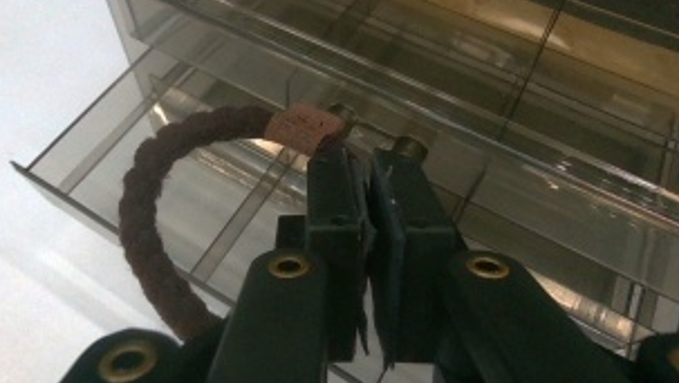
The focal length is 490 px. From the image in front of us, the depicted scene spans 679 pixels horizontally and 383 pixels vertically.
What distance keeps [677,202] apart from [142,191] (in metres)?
0.136

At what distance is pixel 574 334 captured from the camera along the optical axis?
0.199 feet

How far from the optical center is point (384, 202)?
0.283 ft

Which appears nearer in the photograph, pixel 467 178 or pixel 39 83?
pixel 467 178

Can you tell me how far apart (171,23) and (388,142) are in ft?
0.301

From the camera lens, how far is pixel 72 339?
20.2cm

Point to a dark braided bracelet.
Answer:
(142,222)

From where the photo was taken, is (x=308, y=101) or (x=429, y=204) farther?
(x=308, y=101)

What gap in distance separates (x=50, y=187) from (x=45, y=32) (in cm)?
17.9

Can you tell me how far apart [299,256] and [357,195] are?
19 mm

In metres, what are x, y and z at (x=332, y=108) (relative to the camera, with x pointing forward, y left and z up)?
(0.163, 0.002, 0.028)

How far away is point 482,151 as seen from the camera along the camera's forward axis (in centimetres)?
14.6

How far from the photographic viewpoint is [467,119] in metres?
0.145

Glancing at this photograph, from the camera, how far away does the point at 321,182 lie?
88 millimetres

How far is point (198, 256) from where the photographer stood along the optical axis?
22.6 centimetres

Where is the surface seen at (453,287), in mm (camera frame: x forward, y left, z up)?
(71, -16, -13)

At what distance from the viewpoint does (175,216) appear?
0.235 meters

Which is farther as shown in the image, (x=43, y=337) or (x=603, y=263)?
(x=43, y=337)
